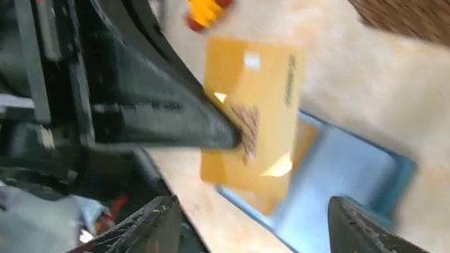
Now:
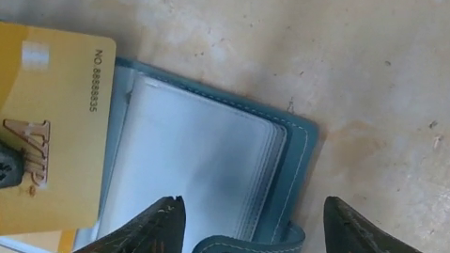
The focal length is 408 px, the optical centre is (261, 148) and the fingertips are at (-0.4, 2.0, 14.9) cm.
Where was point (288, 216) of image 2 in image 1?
[390, 213]
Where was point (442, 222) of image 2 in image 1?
out of view
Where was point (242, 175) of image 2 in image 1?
[368, 182]
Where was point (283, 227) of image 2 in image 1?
[386, 218]
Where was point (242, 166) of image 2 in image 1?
[369, 177]
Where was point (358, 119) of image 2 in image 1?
[441, 164]
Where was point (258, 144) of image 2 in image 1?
[381, 166]
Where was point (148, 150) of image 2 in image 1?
[326, 162]
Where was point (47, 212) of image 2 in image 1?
[254, 178]
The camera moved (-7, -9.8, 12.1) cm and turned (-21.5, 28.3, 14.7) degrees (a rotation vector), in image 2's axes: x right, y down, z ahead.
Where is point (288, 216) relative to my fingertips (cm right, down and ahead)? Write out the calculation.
In image 1: (390, 213)
Lens distortion: small
With the camera's turn undone = (390, 213) rotated by (21.5, -28.3, -14.7) degrees = (176, 48)
Parallax in y = 48 - 216 = -168 px
Pixels from centre = 48 - 148 = -100 px
Depth = (focal length * move down - pixels from centre * move ahead) / parallax = (408 * (-9.8) - (-100) * 12.1) / (-168) = (-3998.4 - (-1210)) / (-168) = -2788.4 / (-168) = 16.6 cm
Right of the camera = (x - centre x) * depth / focal length = (288 - 261) * 16.6 / 408 = 1.1 cm
Down from the camera = (y - centre y) * depth / focal length = (216 - 148) * 16.6 / 408 = 2.8 cm
Offset = (right, down, depth) - fingertips = (1.1, 2.8, 16.6) - (-0.4, 2.0, 14.9) = (1.5, 0.8, 1.7) cm
Between the fingers? maybe
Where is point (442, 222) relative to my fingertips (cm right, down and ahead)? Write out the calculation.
In image 1: out of view, so can't triangulate
Depth ~ 15.7 cm
Right of the camera = (x - centre x) * depth / focal length = (442 - 261) * 15.7 / 408 = 7.0 cm
Down from the camera = (y - centre y) * depth / focal length = (222 - 148) * 15.7 / 408 = 2.8 cm
Offset = (right, down, depth) - fingertips = (7.0, 2.8, 15.7) - (-0.4, 2.0, 14.9) = (7.4, 0.8, 0.8) cm
Between the fingers? no
